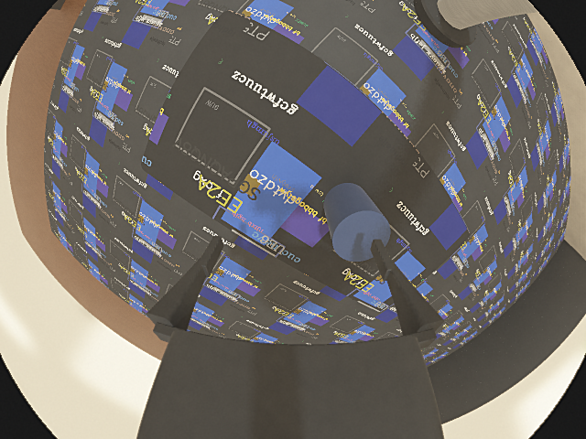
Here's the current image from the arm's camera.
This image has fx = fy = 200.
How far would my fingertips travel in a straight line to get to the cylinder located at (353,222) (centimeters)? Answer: The fingertips are 5.6 centimeters from the cylinder located at (353,222).
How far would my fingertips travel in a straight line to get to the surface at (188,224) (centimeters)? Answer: The fingertips are 18.9 centimeters from the surface at (188,224).
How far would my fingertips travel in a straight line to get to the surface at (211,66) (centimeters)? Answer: The fingertips are 20.1 centimeters from the surface at (211,66).
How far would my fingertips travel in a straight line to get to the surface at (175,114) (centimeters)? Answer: The fingertips are 20.0 centimeters from the surface at (175,114).
